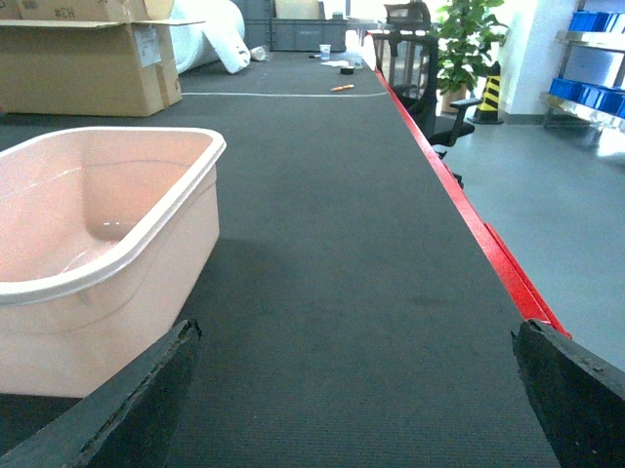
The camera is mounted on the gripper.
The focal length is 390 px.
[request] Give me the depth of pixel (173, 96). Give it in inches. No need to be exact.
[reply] 51 inches
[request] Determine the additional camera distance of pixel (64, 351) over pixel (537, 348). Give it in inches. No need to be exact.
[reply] 7 inches
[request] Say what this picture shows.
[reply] A dark work table with a pale pink bin on its left side, cardboard boxes and rolled material towards the back, and a workshop-like room beyond.
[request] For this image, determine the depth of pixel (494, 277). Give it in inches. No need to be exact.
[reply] 19 inches
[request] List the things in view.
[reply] Pink bin, cardboard boxes, white rolls, table, office chair, plant, blue bins, gripper fingers
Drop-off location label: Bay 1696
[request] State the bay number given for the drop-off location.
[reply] Bay 1696
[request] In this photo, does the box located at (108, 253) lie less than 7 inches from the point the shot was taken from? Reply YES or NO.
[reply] NO
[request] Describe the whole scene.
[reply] A long dark table surface with a red edge along its right side fills most of the view, with a pale pink bin at the left and black gripper fingers at the bottom corners. Cardboard boxes, white rolls and a few small items sit towards the far end. Behind and to the right are an office chair, a green plant, a yellow and black striped object and shelves of blue bins on a grey floor.
